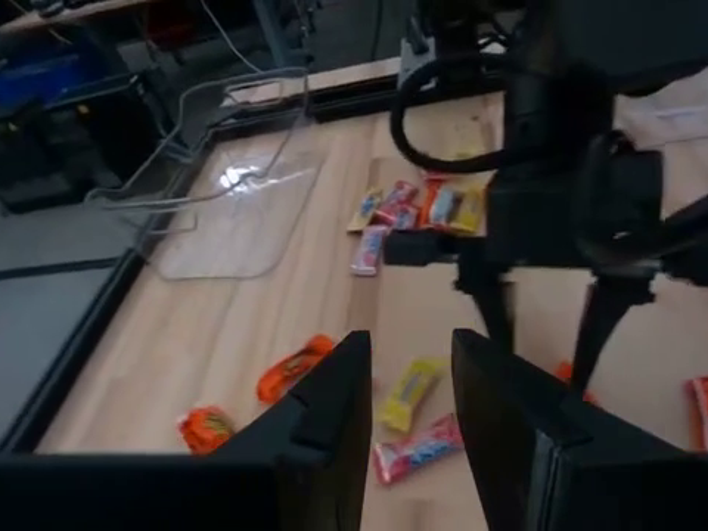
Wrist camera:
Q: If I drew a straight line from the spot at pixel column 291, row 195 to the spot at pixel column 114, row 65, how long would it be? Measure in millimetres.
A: 3032
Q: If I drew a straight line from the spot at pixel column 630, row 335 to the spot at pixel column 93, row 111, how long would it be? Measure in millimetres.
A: 2460
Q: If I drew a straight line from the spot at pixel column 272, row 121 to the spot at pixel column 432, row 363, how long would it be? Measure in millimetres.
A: 474
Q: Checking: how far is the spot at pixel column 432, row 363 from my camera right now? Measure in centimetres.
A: 35
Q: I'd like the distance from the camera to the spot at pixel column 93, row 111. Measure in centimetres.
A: 221
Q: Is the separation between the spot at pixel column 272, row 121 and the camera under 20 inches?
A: no
